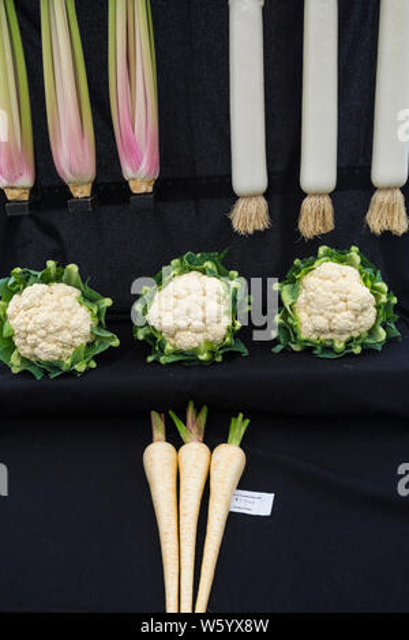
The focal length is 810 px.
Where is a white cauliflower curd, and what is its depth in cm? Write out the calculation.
Position in the image: (49, 322)
Edges: (7, 317), (92, 326)
Size in the image = √((92 - 7)² + (326 - 317)²) = 85 px
Actual size ≈ 18.3 cm
Depth = focal length × actual size / size in the image = 810 × 18.3 / 85 = 174.4 cm
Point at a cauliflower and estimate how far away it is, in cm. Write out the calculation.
Position in the image: (336, 305)
Edges: (280, 311), (396, 301)
Size in the image = √((396 - 280)² + (311 - 301)²) = 116 px
Actual size ≈ 25.3 cm
Depth = focal length × actual size / size in the image = 810 × 25.3 / 116 = 176.7 cm
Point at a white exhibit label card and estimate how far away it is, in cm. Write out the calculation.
Position in the image: (252, 503)
Edges: (232, 501), (271, 504)
Size in the image = √((271 - 232)² + (504 - 501)²) = 39 px
Actual size ≈ 7.9 cm
Depth = focal length × actual size / size in the image = 810 × 7.9 / 39 = 164.1 cm
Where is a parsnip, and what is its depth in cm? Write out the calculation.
Position in the image: (191, 497)
Edges: (186, 612), (191, 402)
Size in the image = √((191 - 186)² + (612 - 402)²) = 210 px
Actual size ≈ 42.6 cm
Depth = focal length × actual size / size in the image = 810 × 42.6 / 210 = 164.3 cm
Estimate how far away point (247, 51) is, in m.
1.672
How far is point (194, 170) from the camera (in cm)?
192.0
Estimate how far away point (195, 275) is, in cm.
181.6
